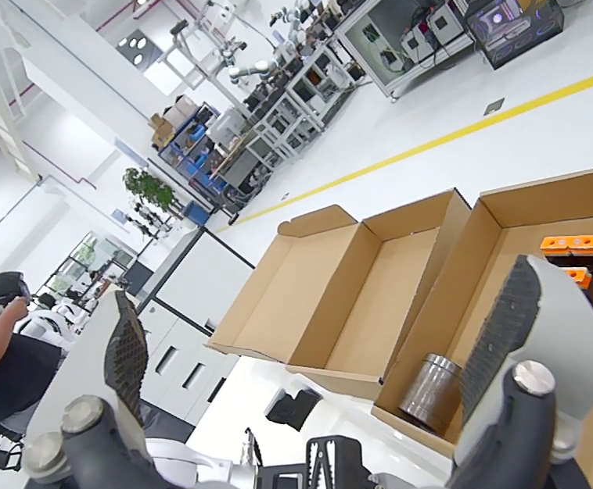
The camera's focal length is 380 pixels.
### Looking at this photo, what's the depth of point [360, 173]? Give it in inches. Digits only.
124.1

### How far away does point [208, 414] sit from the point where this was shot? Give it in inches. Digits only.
32.1

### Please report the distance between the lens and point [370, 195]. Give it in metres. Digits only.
2.730

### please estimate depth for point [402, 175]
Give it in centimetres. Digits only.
252.8

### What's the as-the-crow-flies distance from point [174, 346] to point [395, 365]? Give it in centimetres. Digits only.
131.5

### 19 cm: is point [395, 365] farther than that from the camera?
yes

